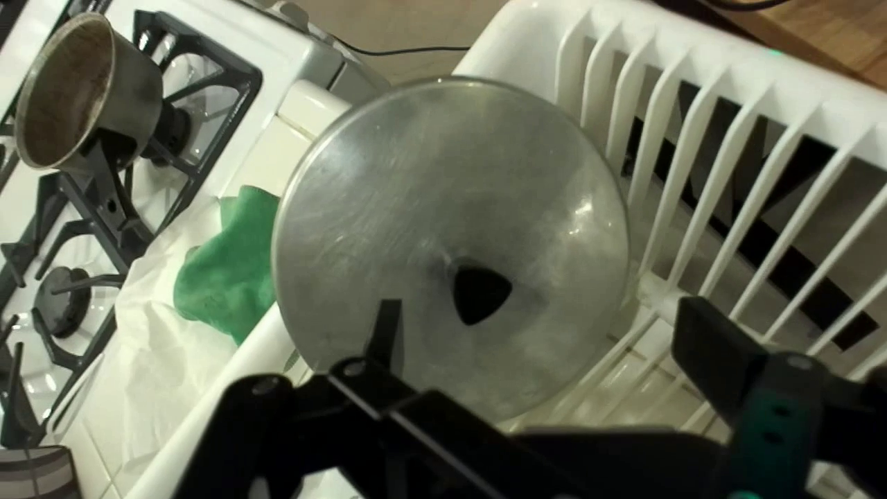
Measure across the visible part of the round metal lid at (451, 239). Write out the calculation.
Actual span ~ 15.0 cm
Edge pixels: (286, 191), (623, 289)
Apparent span = sqrt((623 - 286)**2 + (289 - 191)**2) = 351 px
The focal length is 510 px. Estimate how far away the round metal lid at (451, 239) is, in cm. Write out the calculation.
Depth = focal length * actual span / apparent span = 510 * 15.0 / 351 = 21.8 cm
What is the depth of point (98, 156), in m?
0.463
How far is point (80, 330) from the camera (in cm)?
55.3
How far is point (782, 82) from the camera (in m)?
0.168
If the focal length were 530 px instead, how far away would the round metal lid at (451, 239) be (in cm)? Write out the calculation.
Depth = focal length * actual span / apparent span = 530 * 15.0 / 351 = 22.6 cm
